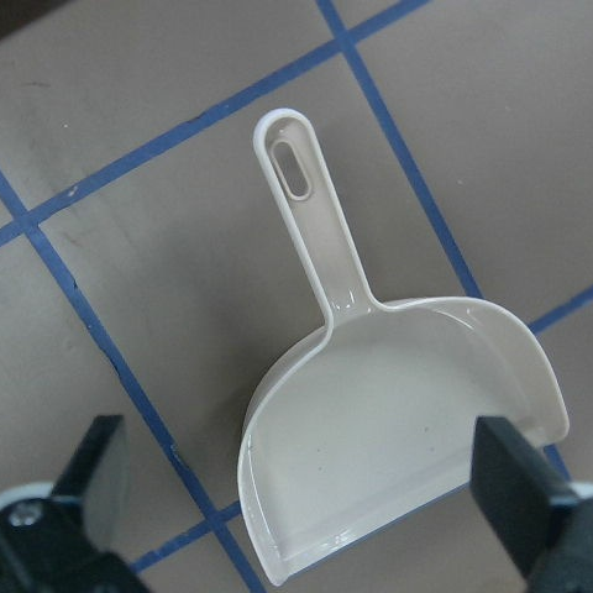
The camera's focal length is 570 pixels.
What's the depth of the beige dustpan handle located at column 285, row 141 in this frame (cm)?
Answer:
Around 37.5 centimeters.
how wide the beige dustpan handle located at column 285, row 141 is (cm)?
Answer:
Close to 3.7 centimeters.
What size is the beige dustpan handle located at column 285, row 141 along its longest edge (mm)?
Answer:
Approximately 147 millimeters.
